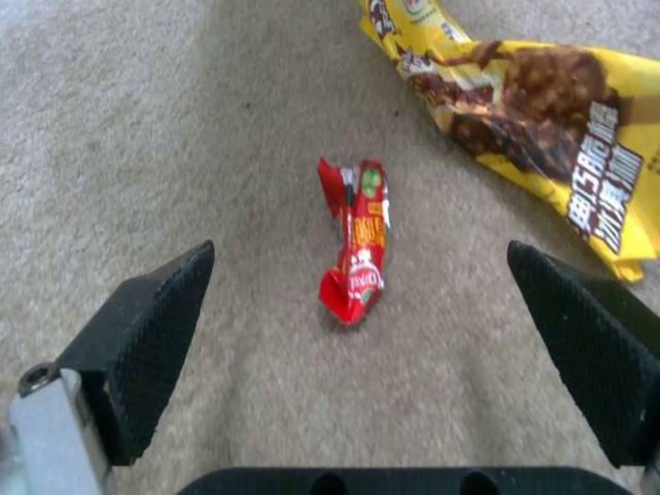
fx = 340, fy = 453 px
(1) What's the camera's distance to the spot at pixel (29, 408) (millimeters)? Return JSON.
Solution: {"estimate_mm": 61}
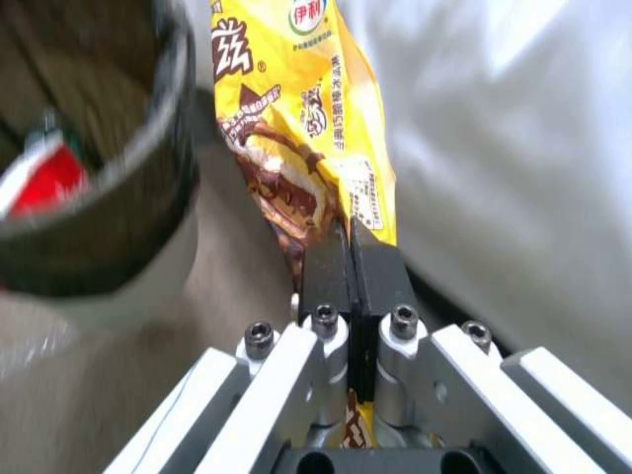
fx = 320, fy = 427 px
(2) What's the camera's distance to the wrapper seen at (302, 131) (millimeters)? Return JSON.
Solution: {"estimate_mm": 145}
